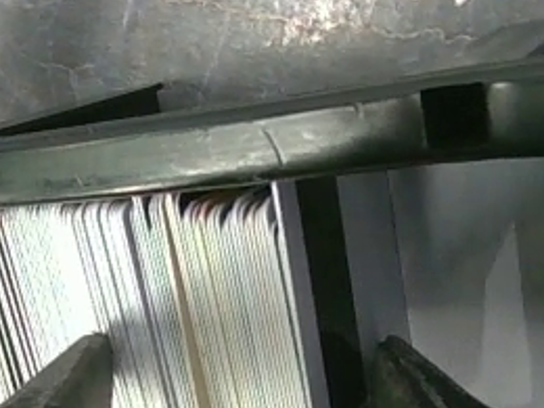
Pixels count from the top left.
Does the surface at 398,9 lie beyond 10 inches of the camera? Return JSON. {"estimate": false}
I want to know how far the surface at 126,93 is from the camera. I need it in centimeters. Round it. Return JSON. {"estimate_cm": 20}
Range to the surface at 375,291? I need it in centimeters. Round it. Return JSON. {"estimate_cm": 16}
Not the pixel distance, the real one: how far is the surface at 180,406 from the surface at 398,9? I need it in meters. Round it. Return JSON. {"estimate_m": 0.09}
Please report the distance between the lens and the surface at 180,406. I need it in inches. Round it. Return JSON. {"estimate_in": 6}
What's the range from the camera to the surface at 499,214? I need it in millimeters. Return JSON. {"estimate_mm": 165}
